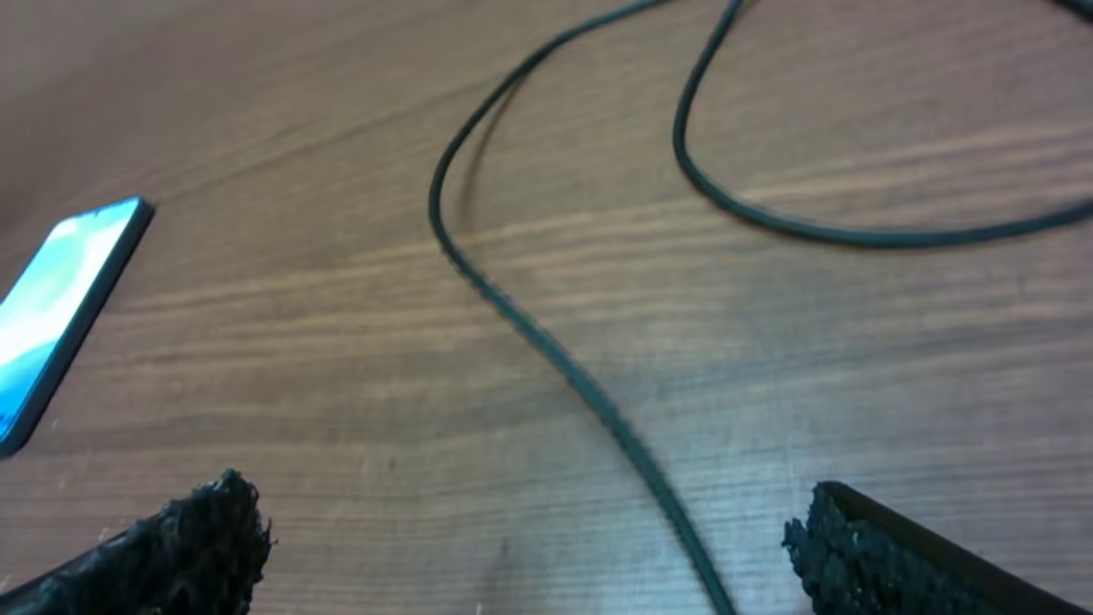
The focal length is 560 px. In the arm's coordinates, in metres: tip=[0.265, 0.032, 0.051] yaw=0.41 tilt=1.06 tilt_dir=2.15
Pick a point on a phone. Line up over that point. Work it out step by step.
Phone: at (52, 306)
Where the gripper would land: (611, 570)
Offset right in the image ≈ -0.294 m
Offset up in the image ≈ 0.139 m
Image right, in the arm's axes = (cos(yaw), sin(yaw)) = (cos(0.41), sin(0.41)) = (0.917, 0.399)
Image up, in the arm's axes = (-sin(yaw), cos(yaw)) = (-0.399, 0.917)
Move = offset right · image right + offset up · image up = -0.294 · (0.917, 0.399) + 0.139 · (-0.399, 0.917) = (-0.325, 0.010) m
Goal = tip + move = (0.265, 0.032) + (-0.325, 0.010) = (-0.060, 0.042) m
Distance to move = √((-0.325)² + 0.010²) = 0.325 m
Lined up before the move (within 0.02 m)? 0.325 ≥ 0.02, so no
